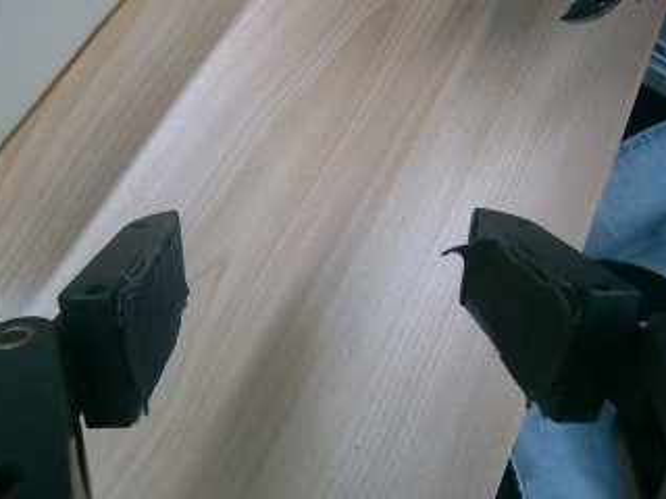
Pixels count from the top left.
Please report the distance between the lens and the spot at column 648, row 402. Depth: 6.7 centimeters.
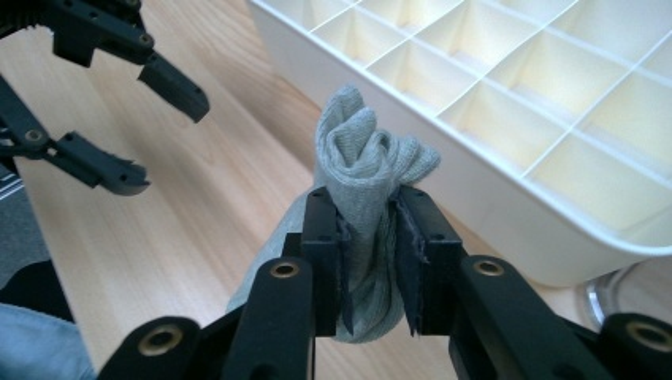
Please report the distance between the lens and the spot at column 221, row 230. Depth: 23.2 centimeters.
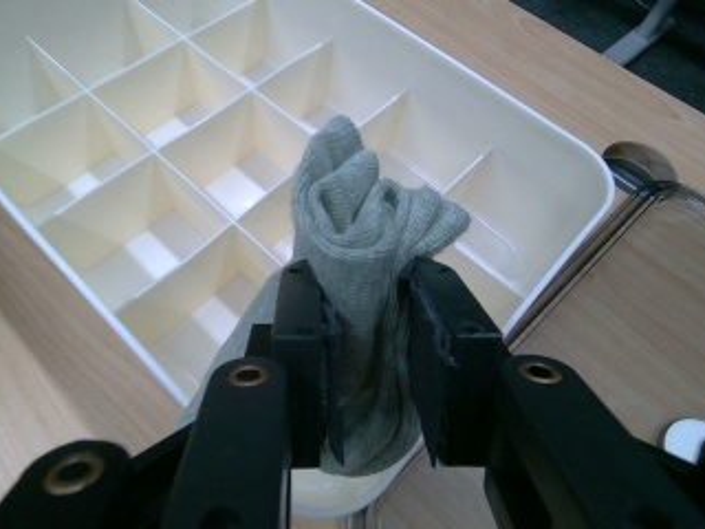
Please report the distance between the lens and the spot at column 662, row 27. Depth: 139.2 centimeters.
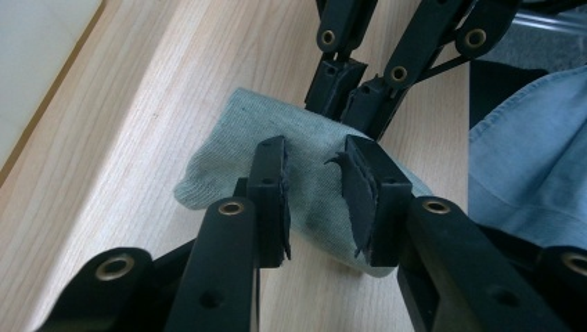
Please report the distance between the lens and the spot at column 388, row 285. Depth: 12.7 centimeters.
